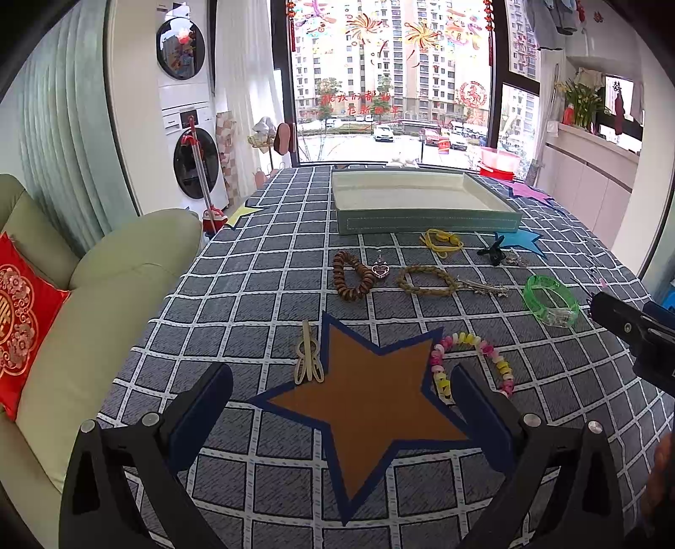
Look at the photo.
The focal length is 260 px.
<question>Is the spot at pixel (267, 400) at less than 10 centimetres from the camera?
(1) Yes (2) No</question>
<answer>2</answer>
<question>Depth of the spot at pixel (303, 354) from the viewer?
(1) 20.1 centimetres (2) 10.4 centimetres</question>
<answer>1</answer>
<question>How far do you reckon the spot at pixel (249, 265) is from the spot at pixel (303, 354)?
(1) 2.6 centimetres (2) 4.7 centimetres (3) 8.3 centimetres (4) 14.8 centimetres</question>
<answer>4</answer>
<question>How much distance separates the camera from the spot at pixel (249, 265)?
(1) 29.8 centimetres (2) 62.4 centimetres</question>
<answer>1</answer>
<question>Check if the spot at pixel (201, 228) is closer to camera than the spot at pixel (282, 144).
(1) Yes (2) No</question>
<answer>1</answer>
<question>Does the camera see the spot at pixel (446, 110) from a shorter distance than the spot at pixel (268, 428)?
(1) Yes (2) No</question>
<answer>2</answer>
